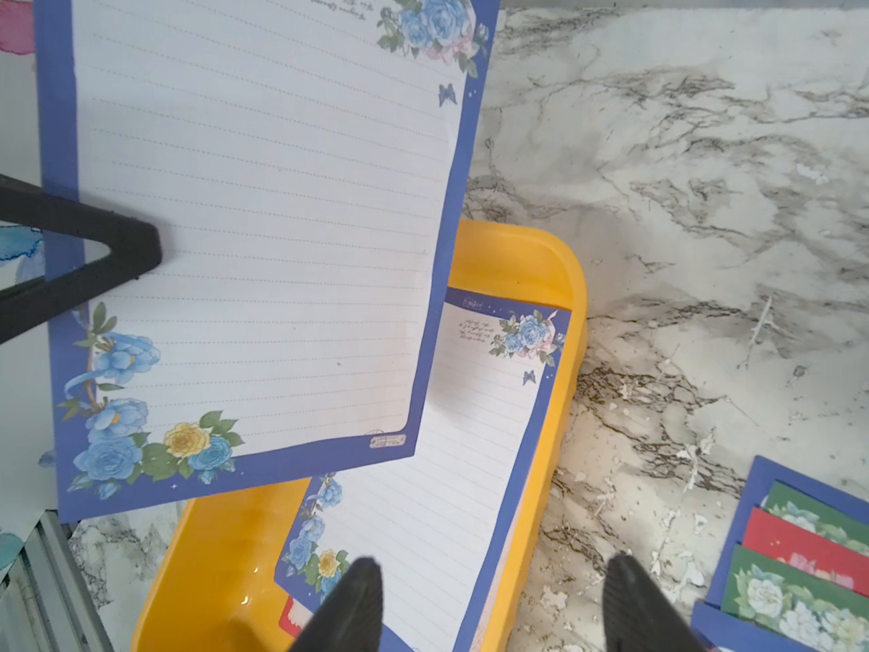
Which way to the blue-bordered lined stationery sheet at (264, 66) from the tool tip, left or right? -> Left
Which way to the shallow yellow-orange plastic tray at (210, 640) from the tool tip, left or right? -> Left
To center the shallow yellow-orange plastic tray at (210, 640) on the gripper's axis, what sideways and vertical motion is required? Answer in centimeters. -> Left by 20.0 centimeters and down by 25.2 centimeters
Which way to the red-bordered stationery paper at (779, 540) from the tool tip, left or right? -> Right
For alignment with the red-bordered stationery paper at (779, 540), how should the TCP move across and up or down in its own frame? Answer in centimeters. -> Right by 15.5 centimeters and down by 10.9 centimeters
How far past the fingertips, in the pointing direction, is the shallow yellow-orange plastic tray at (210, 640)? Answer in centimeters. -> Roughly 13.7 centimeters
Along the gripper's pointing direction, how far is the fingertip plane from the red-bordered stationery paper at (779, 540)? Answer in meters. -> Roughly 0.104 meters
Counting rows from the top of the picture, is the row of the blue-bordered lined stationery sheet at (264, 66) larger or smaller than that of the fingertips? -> Smaller
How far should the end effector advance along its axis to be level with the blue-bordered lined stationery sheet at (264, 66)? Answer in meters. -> Roughly 0.109 meters
